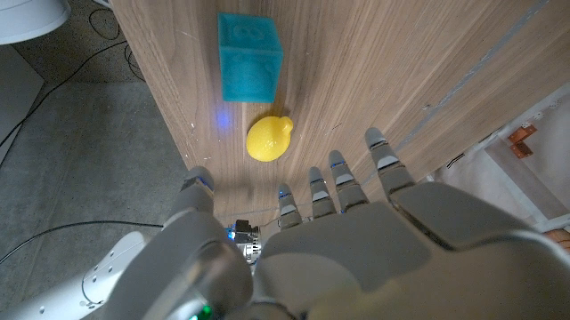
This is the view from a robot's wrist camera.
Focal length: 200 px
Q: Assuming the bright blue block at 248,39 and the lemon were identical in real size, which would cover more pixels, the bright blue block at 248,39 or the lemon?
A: the bright blue block
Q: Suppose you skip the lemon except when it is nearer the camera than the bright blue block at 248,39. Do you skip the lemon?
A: yes
